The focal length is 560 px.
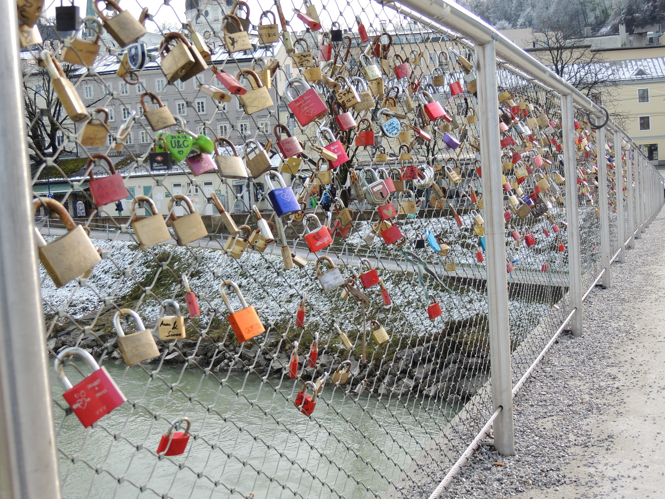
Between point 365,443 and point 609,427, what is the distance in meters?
4.24

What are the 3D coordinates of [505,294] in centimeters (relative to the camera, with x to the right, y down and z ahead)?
(63, 16, 203)

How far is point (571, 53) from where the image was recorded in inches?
819

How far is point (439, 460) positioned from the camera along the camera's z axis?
6.40ft

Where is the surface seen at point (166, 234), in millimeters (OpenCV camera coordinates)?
(-266, -25, 895)

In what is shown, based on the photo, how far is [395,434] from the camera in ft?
20.2

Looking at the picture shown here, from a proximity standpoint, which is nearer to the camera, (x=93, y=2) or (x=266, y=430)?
(x=93, y=2)

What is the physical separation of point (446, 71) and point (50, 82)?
2576mm

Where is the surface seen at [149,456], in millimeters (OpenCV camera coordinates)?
(-2195, 2484, 6699)

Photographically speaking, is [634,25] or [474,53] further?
[634,25]

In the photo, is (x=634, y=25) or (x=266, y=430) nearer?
(x=266, y=430)

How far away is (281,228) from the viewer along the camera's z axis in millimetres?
1215

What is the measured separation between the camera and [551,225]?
3.92 metres

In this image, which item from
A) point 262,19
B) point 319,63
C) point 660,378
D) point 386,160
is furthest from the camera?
point 660,378

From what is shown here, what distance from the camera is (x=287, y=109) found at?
4.67 ft

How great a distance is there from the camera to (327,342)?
1.38 meters

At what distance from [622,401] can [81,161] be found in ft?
7.91

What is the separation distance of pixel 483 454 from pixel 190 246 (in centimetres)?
142

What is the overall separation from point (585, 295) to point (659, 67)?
35.8 meters

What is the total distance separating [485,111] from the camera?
1.96m

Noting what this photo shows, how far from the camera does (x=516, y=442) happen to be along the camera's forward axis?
2.16m

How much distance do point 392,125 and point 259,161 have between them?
61 centimetres

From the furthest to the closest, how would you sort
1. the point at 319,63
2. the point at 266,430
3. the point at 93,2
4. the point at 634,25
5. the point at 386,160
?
the point at 634,25 → the point at 266,430 → the point at 386,160 → the point at 319,63 → the point at 93,2
